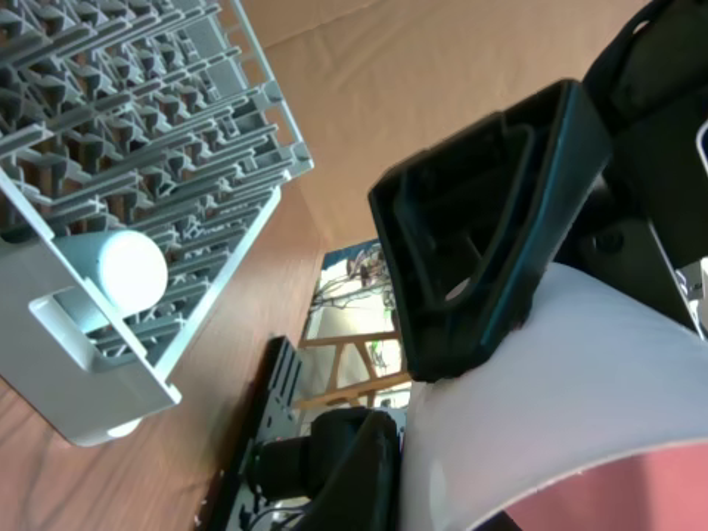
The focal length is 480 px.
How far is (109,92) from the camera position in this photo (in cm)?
50.6

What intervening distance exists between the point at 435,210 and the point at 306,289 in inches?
28.94

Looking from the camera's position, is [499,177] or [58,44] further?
[58,44]

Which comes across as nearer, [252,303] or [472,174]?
[472,174]

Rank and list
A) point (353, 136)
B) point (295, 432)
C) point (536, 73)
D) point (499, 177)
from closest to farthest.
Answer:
1. point (499, 177)
2. point (295, 432)
3. point (536, 73)
4. point (353, 136)

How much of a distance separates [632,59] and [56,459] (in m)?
0.434

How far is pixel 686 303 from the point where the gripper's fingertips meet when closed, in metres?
0.102

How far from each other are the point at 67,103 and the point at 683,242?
49.7 centimetres

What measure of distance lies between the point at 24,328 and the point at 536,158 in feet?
1.119

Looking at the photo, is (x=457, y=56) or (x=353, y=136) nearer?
(x=457, y=56)

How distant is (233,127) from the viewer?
694 mm

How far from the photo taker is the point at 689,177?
0.132 meters

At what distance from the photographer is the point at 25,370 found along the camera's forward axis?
342 millimetres

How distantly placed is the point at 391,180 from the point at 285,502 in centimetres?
53.0

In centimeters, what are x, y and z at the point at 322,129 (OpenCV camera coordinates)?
(-5.6, -24.9, 88.4)

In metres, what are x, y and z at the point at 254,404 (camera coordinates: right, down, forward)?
(-0.121, 0.171, 0.601)

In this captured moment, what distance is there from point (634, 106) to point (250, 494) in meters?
0.516

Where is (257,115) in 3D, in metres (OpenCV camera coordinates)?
(-0.137, -0.216, 0.706)

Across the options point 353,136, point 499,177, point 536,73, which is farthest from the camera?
point 353,136

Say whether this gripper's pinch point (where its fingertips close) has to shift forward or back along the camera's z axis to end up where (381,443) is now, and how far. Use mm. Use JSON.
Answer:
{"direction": "back", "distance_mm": 17}

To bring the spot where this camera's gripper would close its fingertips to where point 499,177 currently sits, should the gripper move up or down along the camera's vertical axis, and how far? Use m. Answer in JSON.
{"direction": "up", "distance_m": 0.055}

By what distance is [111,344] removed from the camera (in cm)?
33.5

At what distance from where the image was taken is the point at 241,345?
62.3 cm

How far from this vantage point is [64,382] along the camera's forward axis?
34.6 cm

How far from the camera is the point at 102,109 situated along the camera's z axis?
479mm

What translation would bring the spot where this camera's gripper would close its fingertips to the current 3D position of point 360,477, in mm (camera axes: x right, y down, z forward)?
(-7, -4, -28)

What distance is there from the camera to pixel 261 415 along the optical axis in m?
0.583
